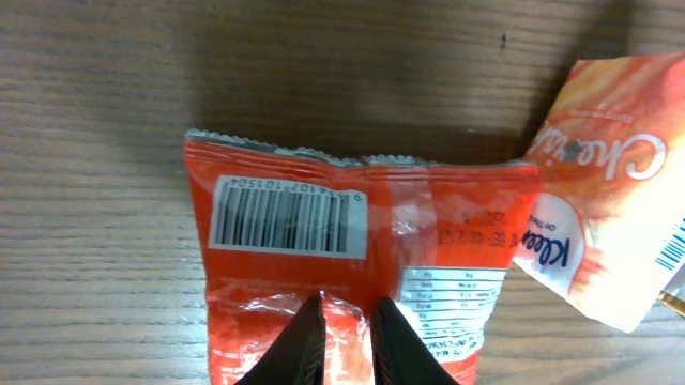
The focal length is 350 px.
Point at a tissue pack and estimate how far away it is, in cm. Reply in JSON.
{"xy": [610, 203], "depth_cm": 9.4}
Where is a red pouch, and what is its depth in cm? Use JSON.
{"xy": [320, 246], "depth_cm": 9.3}
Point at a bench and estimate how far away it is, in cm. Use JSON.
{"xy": [96, 87], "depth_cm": 10.1}
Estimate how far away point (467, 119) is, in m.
0.12
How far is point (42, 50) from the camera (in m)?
0.10
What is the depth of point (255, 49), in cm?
10.5
